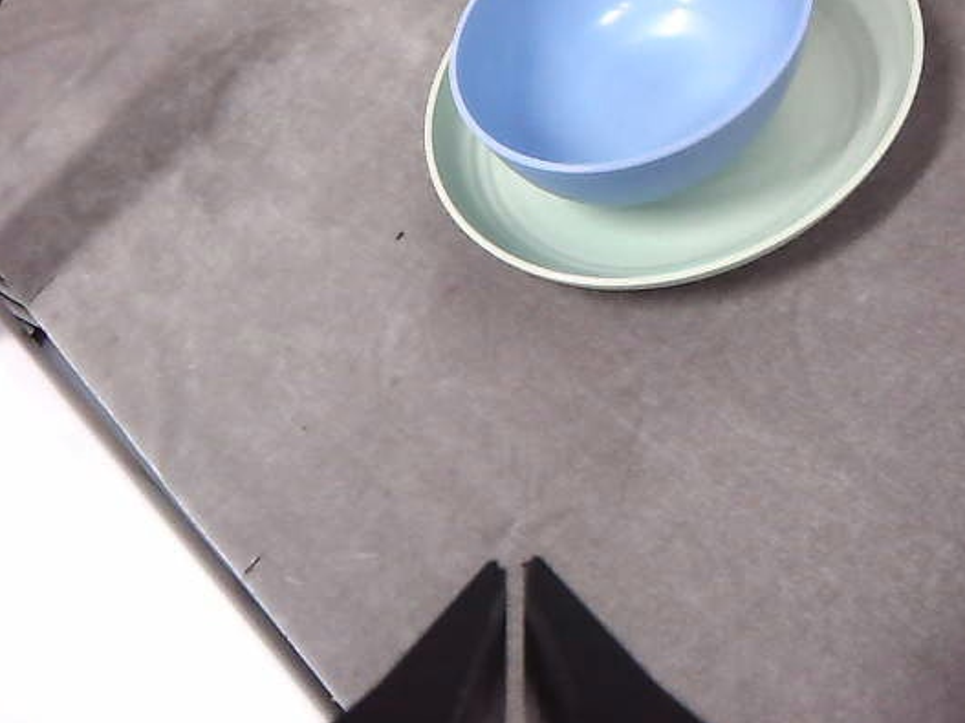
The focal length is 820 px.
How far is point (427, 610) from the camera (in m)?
0.302
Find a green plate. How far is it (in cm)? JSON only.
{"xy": [839, 118], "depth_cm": 31.8}
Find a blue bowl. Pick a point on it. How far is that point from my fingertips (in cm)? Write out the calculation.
Where the fingertips would meet: pixel (517, 587), depth ~ 12.3 cm
Blue bowl: pixel (616, 75), depth ~ 36.8 cm
Forward = object depth - fingertip depth = 36.8 - 12.3 = 24.5 cm
Right of the fingertips ~ 4.6 cm
Down from the fingertips ~ -16.9 cm
Distance = sqrt(forward**2 + right**2 + down**2) = sqrt(24.5**2 + 4.6**2 + (-16.9)**2) = 30.1 cm
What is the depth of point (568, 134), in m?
0.362
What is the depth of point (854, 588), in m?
0.260
